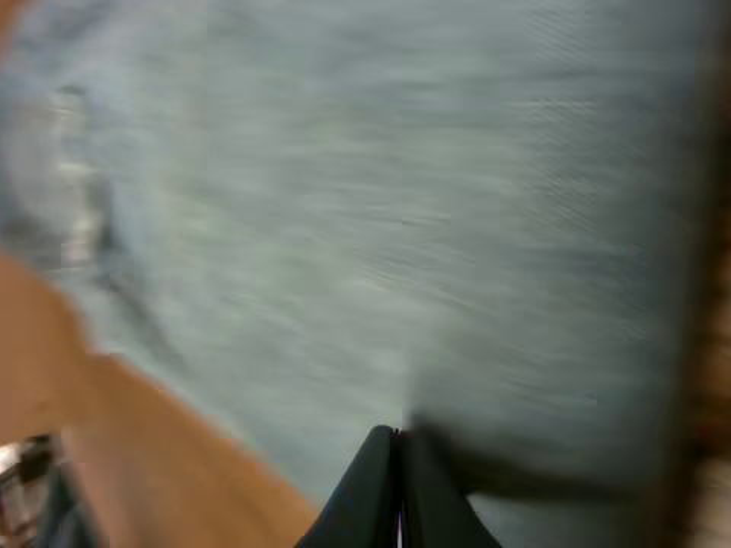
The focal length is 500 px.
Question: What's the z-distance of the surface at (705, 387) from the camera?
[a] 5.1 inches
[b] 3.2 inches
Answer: b

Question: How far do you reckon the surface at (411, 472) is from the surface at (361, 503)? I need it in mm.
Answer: 12 millimeters

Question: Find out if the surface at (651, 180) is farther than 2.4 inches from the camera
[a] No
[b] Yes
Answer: b

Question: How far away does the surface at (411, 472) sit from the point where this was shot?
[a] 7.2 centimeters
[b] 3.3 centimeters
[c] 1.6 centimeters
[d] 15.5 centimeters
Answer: a

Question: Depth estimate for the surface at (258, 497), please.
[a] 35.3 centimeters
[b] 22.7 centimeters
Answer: b

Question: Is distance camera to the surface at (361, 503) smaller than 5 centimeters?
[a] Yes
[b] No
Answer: b

